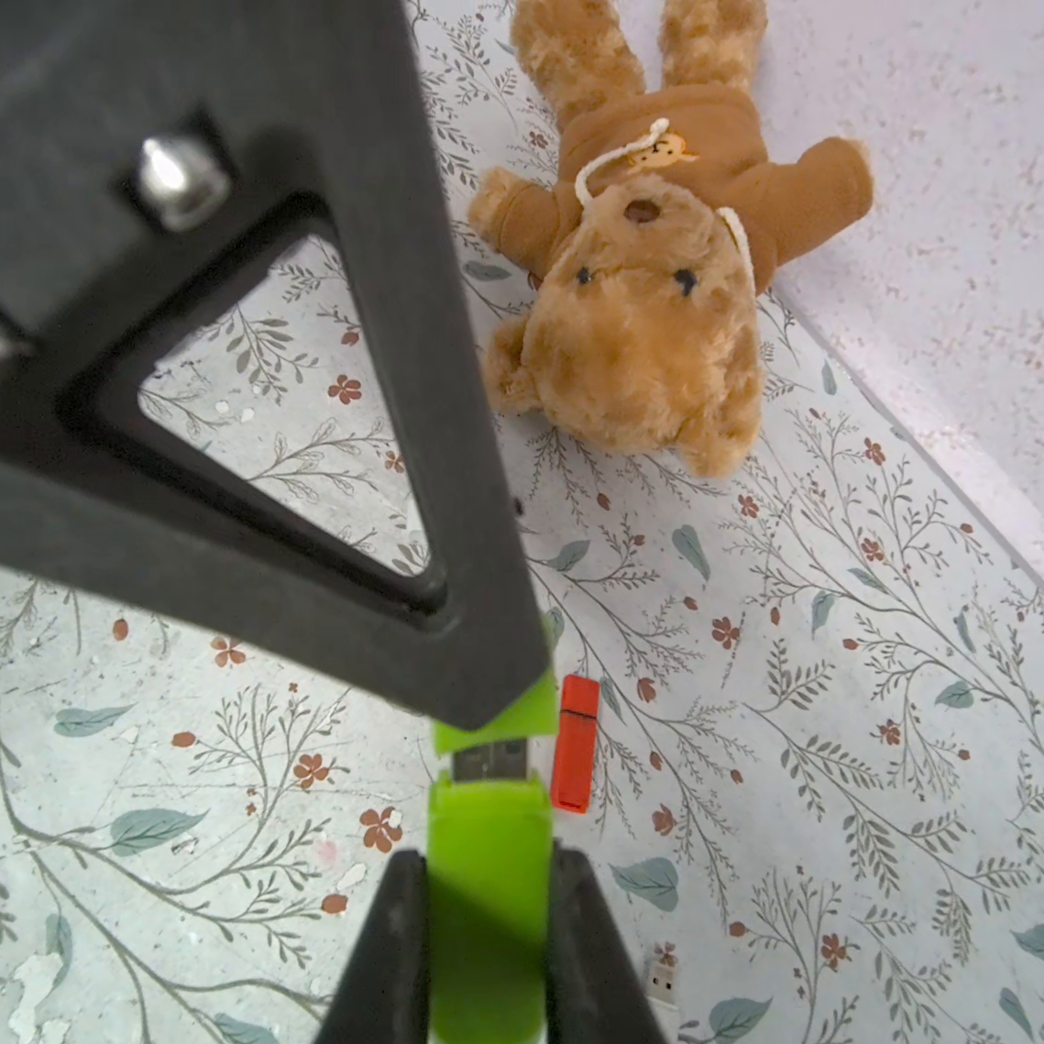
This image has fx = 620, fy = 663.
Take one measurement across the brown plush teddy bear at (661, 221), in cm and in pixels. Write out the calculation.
Actual size ≈ 18.7 cm
Edges: (483, 181), (802, 254)
Apparent size = √((802 - 483)² + (254 - 181)²) = 327 px
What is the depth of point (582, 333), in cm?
28.9
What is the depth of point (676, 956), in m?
0.27
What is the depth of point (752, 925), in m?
0.28
